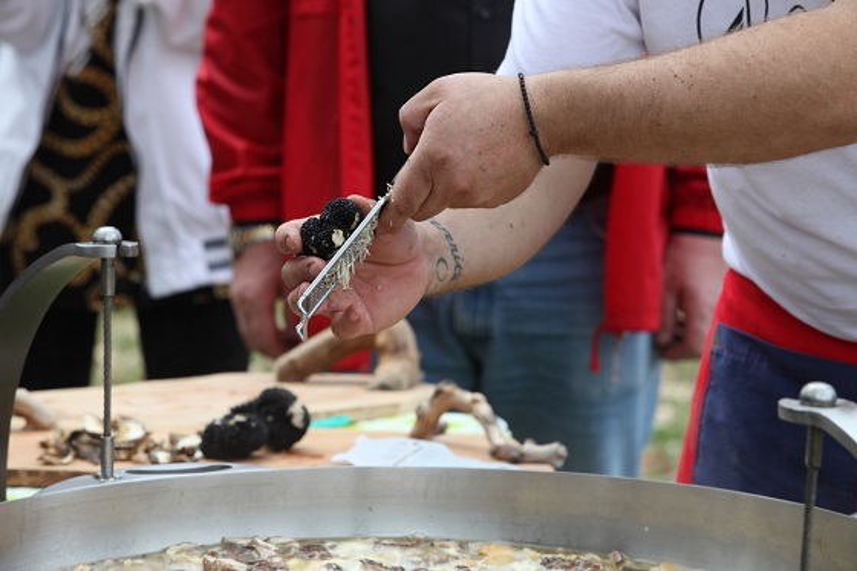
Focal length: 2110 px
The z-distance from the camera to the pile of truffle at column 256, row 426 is 2.1m.
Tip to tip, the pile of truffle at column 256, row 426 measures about 0.1m.
